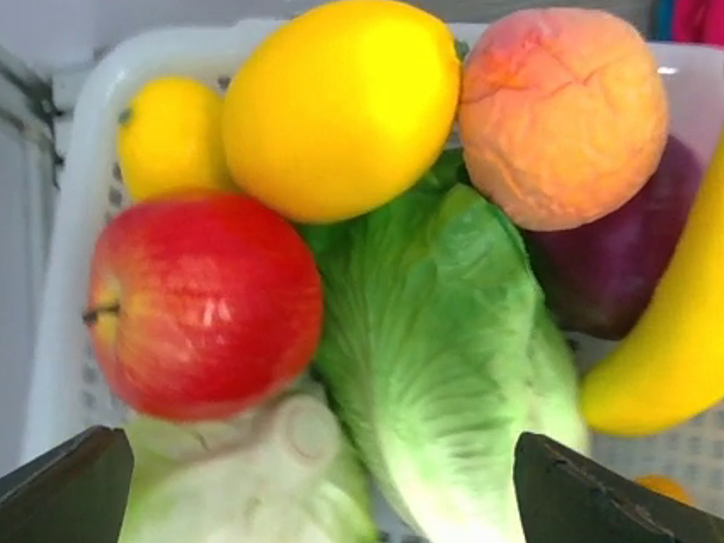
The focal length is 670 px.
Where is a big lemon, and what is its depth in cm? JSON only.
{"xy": [339, 104], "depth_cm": 19.6}
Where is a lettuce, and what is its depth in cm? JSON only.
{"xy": [445, 360], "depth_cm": 23.0}
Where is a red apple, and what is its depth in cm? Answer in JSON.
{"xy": [203, 317], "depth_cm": 19.5}
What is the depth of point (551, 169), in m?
0.195
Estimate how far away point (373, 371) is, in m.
0.243
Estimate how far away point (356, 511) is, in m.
0.278
